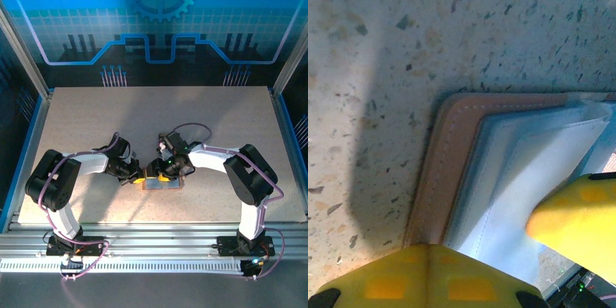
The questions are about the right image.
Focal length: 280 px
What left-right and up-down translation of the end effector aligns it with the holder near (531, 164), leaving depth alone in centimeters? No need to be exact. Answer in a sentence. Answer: The lateral and vertical move bringing the gripper in line with the holder near (531, 164) is 4cm to the right and 3cm up.
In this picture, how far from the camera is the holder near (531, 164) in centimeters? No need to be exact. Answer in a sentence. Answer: Along the camera's viewing axis, the holder near (531, 164) is 10cm out.
